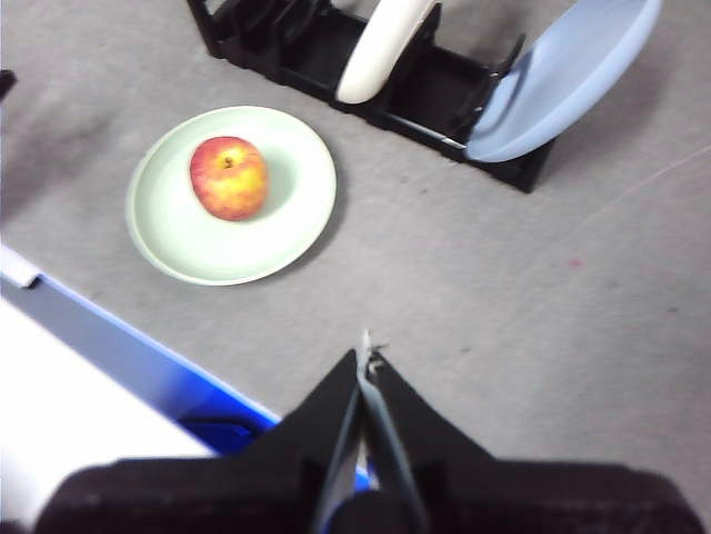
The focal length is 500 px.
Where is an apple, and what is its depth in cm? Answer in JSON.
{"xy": [228, 167], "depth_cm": 45.1}
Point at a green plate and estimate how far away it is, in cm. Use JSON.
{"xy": [196, 247], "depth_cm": 48.3}
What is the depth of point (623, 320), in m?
0.44
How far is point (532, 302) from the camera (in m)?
0.45
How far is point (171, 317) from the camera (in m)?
0.46
